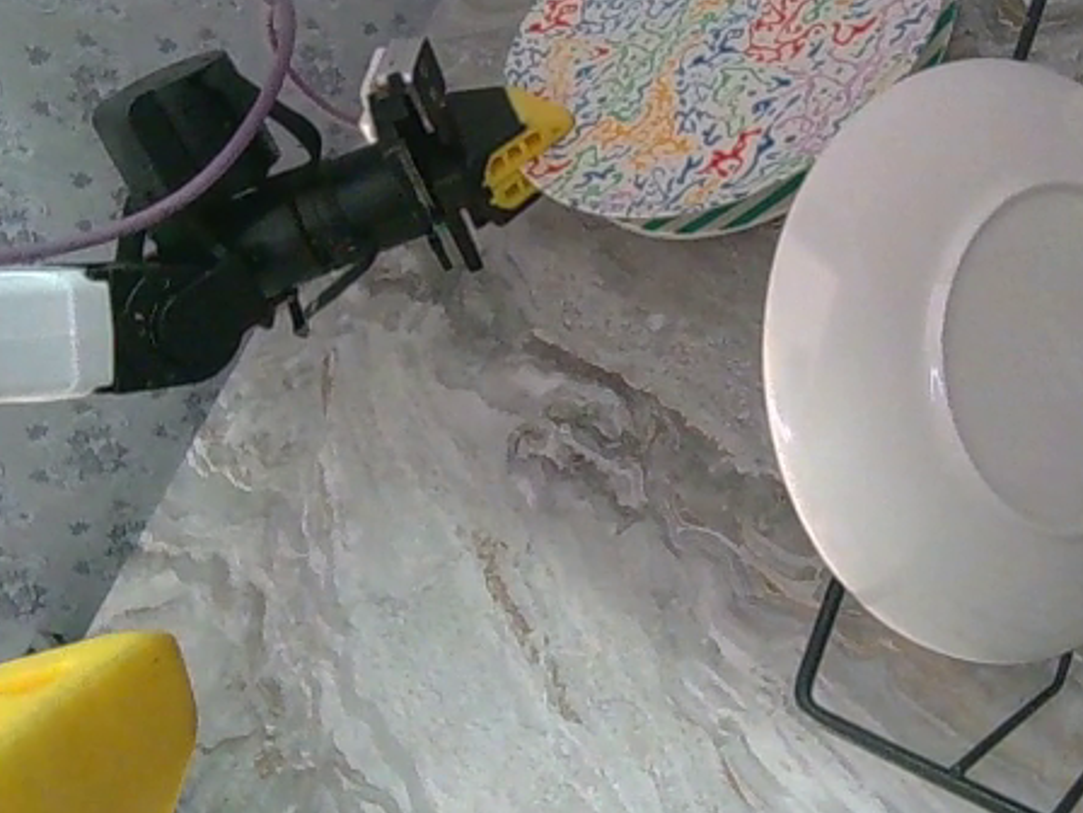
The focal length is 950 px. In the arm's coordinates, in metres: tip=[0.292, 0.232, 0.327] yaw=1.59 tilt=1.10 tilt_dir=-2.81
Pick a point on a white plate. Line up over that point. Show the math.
White plate: at (992, 371)
Spot straight below the gripper: (1056, 810)
Error right in the image ≈ 0.011 m (as if seen from straight overhead; perspective puts the point's pixel left of the landing spot)
Error up in the image ≈ 0.117 m
Image right, in the arm's axes = (cos(yaw), sin(yaw)) = (cos(1.59), sin(1.59)) = (-0.019, 1.000)
Image up, in the arm's axes = (-sin(yaw), cos(yaw)) = (-1.000, -0.019)
Move = error right × image right + error up × image up = 0.011 × (-0.019, 1.000) + 0.117 × (-1.000, -0.019) = (-0.117, 0.009) m
New position = tip + move = (0.292, 0.232) + (-0.117, 0.009) = (0.175, 0.241) m
Distance to move = √((-0.117)² + 0.009²) = 0.117 m
Lined up before moving (within 0.02 m)? 0.117 ≥ 0.02, so no
